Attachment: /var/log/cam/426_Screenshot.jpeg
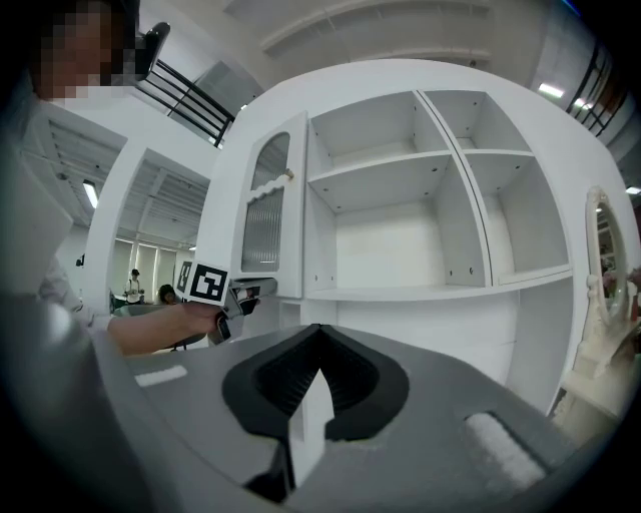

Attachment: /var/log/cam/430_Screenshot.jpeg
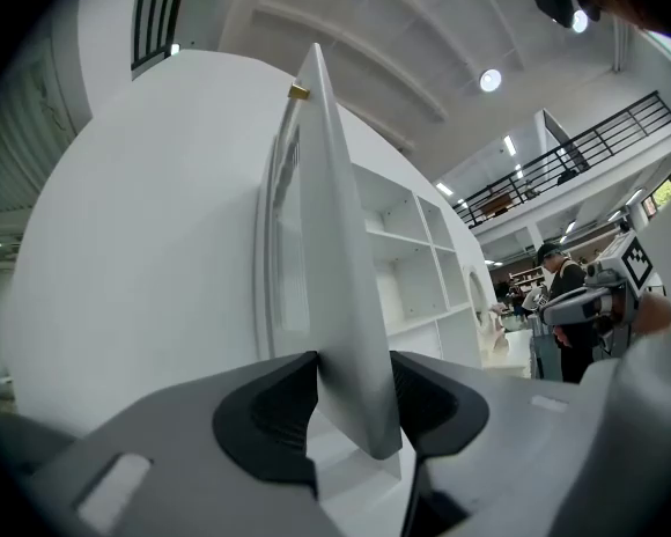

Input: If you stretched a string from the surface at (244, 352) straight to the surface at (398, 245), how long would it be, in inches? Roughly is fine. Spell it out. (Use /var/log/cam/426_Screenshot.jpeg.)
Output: twenty-one inches
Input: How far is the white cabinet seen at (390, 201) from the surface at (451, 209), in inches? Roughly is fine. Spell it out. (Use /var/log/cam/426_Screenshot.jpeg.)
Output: eight inches
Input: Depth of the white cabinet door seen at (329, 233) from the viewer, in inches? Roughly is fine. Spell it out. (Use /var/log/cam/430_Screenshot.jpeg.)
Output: four inches
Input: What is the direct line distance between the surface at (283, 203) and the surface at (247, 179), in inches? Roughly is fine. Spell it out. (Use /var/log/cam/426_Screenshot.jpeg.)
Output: ten inches
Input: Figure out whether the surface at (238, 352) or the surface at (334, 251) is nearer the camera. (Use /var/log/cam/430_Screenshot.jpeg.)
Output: the surface at (334, 251)
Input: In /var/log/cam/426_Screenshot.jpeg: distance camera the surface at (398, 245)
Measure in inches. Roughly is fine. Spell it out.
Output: nineteen inches
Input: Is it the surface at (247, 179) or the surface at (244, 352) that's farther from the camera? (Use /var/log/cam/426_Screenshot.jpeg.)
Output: the surface at (247, 179)
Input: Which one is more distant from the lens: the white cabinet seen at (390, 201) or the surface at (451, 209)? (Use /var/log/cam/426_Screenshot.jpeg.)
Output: the white cabinet seen at (390, 201)
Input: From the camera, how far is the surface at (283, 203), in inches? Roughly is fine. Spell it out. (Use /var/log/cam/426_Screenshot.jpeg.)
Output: sixteen inches
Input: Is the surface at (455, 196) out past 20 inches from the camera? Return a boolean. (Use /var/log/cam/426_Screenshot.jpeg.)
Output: false
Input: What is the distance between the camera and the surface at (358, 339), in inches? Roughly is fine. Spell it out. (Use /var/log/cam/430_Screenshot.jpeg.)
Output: three inches
